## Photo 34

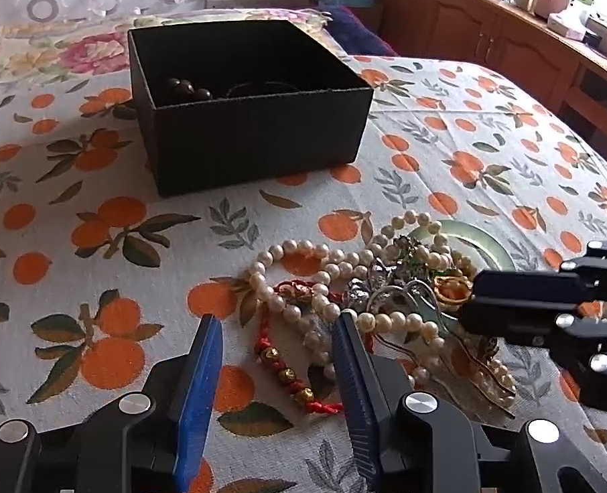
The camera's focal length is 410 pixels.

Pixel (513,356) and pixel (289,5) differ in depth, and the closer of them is pixel (513,356).
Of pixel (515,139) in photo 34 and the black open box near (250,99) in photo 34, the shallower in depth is the black open box near (250,99) in photo 34.
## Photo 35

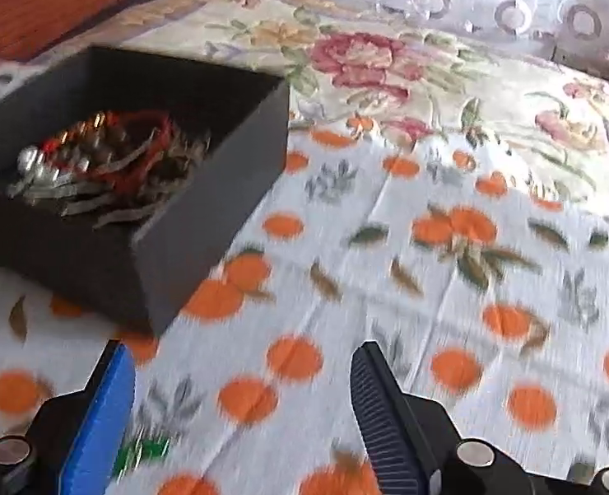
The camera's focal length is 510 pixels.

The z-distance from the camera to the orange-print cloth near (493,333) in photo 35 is 20.2 centimeters.
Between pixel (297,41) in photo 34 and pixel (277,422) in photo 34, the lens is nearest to pixel (277,422) in photo 34.
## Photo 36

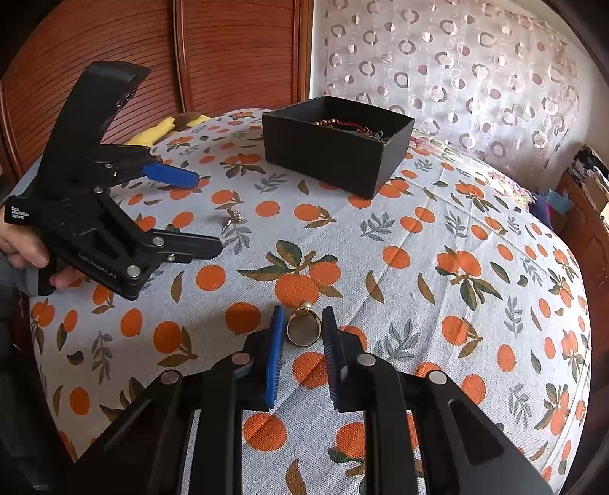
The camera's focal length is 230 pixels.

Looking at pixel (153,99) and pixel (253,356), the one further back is pixel (153,99).
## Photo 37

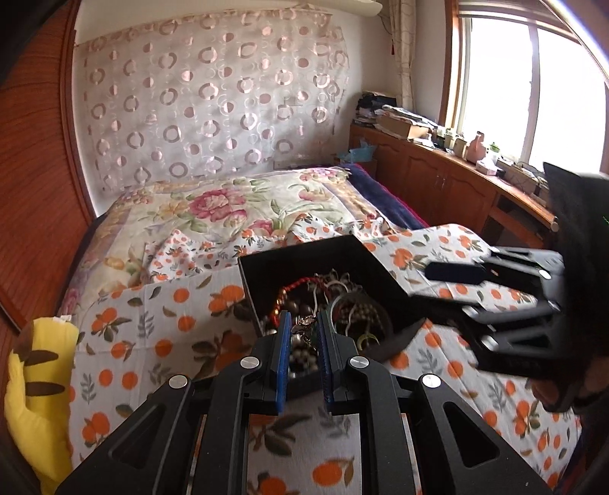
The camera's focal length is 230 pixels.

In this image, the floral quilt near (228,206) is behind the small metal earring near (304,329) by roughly 77.9 centimeters.
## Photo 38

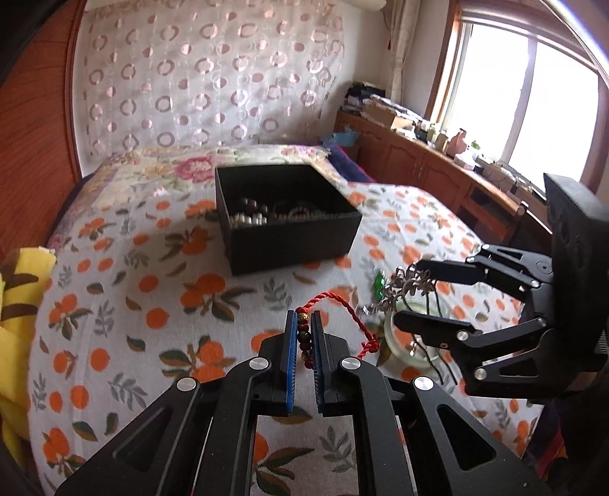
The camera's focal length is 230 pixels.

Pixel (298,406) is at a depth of 13.8 centimeters.
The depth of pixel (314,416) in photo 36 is 9.6 centimeters.
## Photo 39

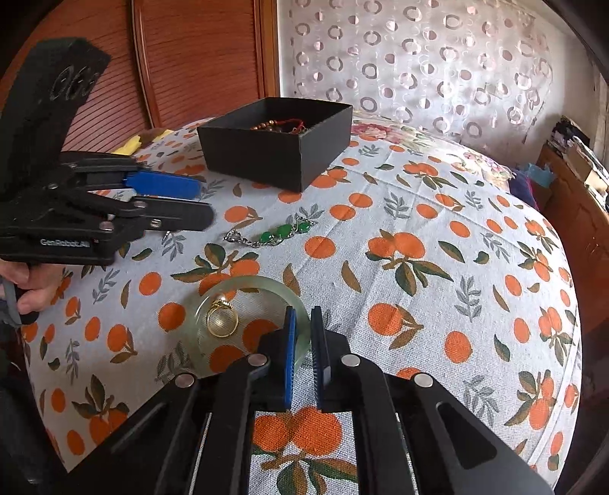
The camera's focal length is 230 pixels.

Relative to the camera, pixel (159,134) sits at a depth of 51.5 centimeters.
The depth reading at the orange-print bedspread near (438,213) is 18.8 centimeters.
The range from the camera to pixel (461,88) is 114.7 centimeters.
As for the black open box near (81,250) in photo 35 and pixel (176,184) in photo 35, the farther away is pixel (176,184) in photo 35.
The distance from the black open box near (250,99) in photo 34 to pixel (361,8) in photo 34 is 188.7 centimeters.
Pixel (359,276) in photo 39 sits 14.8 centimeters from the camera.
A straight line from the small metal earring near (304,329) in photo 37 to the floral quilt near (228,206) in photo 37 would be 89.5 centimeters long.
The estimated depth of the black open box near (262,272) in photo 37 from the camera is 23.2 centimeters.
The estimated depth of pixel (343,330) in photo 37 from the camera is 20.9 centimeters.
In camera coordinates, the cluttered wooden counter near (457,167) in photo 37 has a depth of 112.6 centimeters.
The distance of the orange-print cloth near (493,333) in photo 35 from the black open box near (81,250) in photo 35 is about 16.5 centimeters.
